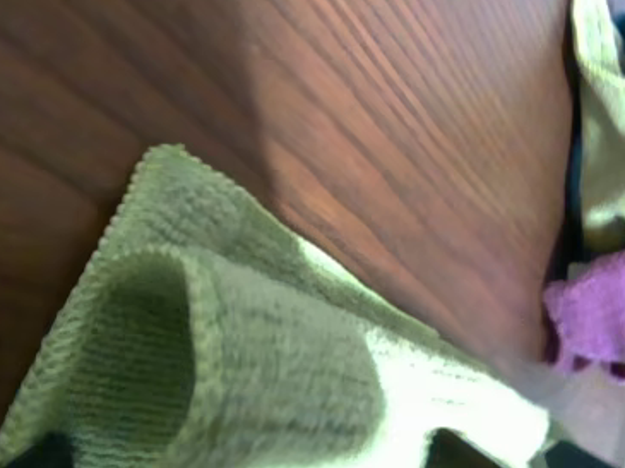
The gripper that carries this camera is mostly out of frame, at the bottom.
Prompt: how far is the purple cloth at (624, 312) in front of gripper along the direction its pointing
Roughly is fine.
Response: ~0.21 m.

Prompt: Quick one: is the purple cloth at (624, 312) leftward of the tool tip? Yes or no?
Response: No.

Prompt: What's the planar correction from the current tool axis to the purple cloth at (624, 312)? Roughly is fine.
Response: Right by 0.23 m, down by 0.10 m.

